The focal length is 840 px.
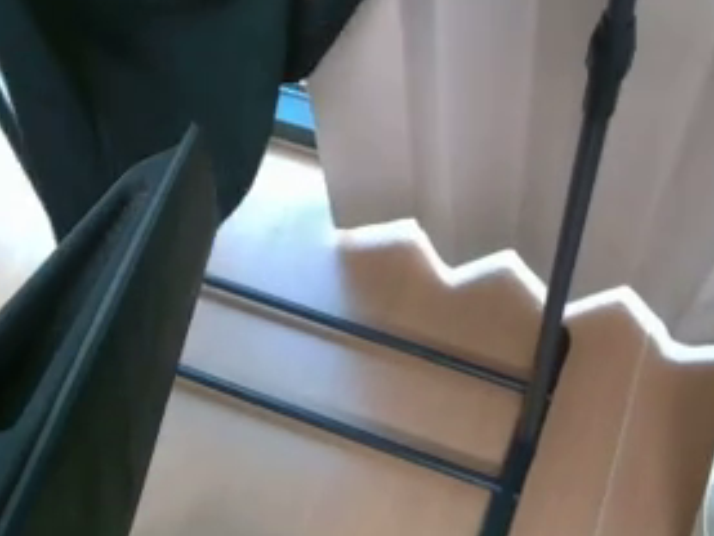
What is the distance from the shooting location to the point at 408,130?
116.1 cm

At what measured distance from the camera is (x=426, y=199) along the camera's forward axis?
126.4 centimetres

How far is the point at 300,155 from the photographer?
1.56 meters

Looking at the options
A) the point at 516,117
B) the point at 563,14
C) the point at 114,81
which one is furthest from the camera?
the point at 516,117

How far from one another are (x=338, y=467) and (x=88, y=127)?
2.376 feet

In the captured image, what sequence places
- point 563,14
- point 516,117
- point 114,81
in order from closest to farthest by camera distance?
point 114,81
point 563,14
point 516,117

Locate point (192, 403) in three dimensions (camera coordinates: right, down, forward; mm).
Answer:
(-247, 205, 1329)

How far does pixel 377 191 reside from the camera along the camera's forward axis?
4.248 ft

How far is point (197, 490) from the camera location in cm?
125.6

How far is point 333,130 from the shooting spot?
117.5cm

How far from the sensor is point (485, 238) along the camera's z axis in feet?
4.25

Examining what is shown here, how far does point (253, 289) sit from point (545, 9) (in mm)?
717

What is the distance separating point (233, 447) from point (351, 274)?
334 millimetres

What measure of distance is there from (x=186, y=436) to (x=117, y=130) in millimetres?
701

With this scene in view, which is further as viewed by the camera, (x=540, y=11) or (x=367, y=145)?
(x=367, y=145)

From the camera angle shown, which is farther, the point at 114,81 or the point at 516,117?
the point at 516,117

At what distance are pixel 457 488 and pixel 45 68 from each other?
33.06 inches

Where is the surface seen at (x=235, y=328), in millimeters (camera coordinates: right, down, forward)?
(-189, 95, 1377)

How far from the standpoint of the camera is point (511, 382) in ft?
4.19

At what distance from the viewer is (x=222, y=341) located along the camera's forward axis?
136.7 cm

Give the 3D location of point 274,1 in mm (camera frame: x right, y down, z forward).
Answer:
(-68, -225, 700)

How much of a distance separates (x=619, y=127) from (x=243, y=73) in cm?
46.9
